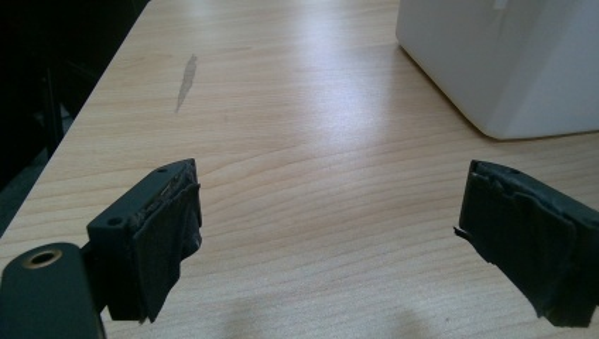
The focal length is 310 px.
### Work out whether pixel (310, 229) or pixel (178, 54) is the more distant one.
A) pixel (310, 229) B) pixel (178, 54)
B) pixel (178, 54)

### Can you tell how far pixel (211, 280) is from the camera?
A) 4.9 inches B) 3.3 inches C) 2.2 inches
A) 4.9 inches

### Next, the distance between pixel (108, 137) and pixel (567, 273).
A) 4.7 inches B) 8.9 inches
B) 8.9 inches

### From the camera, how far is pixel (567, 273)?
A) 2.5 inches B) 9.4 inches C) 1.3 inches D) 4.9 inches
A) 2.5 inches

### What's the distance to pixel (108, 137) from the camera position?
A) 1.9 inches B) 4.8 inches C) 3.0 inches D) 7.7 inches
D) 7.7 inches

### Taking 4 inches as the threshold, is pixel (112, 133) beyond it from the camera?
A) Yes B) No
A) Yes

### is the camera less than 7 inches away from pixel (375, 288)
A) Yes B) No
A) Yes

